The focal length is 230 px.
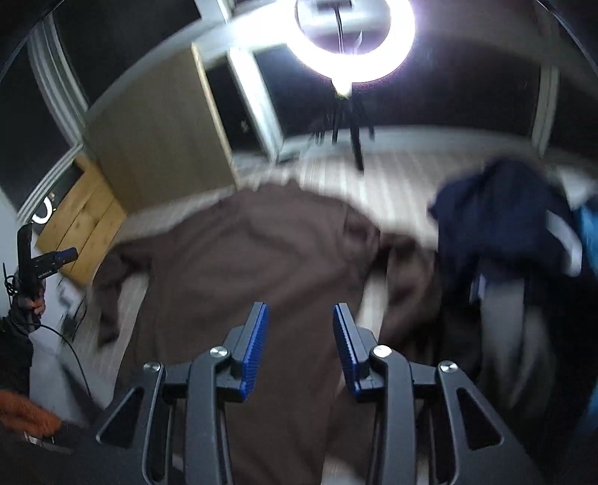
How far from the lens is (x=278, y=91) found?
564 millimetres

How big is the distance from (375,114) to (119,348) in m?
0.93

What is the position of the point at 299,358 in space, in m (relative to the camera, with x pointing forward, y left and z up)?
(0.296, 0.003, -0.157)

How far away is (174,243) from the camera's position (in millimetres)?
480

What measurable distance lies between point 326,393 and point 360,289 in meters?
0.16

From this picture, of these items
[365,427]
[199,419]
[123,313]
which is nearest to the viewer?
[199,419]

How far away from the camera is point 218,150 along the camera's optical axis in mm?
553

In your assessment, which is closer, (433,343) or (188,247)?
(433,343)

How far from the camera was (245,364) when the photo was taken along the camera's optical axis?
71mm

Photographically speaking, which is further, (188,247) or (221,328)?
(188,247)

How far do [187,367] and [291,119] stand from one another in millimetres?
715

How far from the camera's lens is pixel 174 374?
0.211ft

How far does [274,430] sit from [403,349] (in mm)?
203

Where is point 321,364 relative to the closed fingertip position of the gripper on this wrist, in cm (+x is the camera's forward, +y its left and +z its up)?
(15.7, -2.6, -12.6)

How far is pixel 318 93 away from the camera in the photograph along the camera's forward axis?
55.7cm

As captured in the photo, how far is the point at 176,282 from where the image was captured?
1.322 ft

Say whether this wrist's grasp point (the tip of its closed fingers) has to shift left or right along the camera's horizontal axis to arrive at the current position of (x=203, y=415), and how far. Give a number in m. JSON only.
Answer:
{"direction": "left", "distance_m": 0.028}

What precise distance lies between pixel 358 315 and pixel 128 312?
50.9 centimetres

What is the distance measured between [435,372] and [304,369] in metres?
0.26

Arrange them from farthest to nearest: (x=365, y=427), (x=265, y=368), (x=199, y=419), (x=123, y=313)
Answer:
(x=123, y=313) → (x=265, y=368) → (x=365, y=427) → (x=199, y=419)

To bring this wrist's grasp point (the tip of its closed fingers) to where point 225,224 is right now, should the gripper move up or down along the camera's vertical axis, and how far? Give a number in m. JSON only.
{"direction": "up", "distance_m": 0.084}

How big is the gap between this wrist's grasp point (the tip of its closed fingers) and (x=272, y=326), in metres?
0.22

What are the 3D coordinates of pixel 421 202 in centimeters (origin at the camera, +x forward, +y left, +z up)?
(42.8, -24.8, 9.0)

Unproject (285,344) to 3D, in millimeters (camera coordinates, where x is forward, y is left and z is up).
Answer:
(309, 23, -142)

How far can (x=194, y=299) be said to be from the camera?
14.59 inches

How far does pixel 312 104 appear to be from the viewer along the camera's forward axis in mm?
589

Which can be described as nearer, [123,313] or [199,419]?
[199,419]
